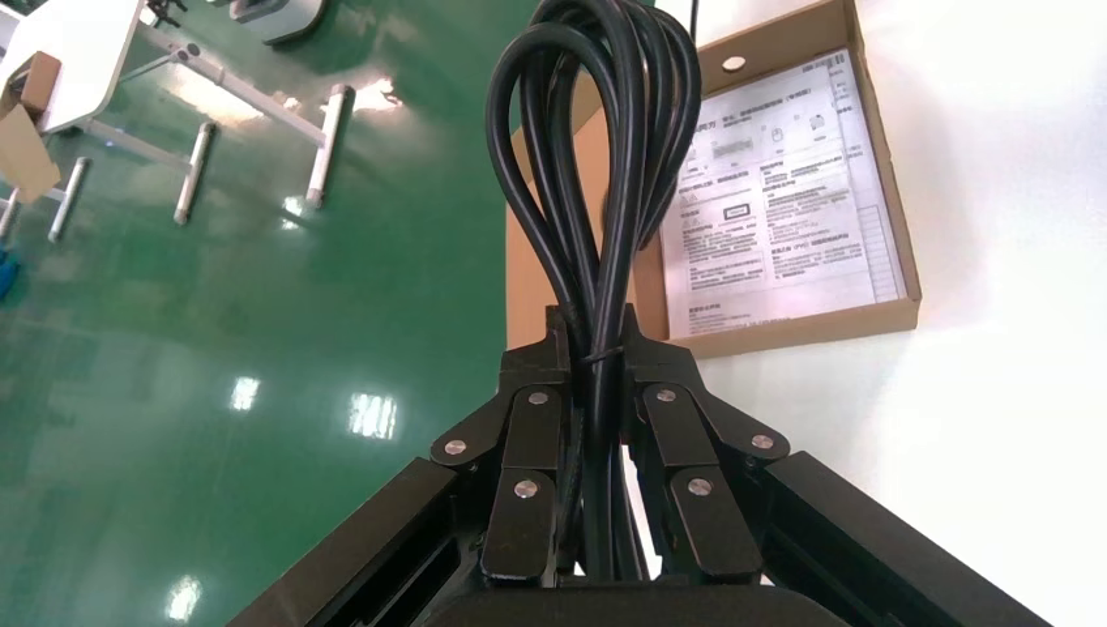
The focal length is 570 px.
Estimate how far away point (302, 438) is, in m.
1.770
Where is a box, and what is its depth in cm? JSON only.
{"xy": [29, 170], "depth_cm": 161.7}
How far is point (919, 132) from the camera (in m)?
0.406
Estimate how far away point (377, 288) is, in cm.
177.5
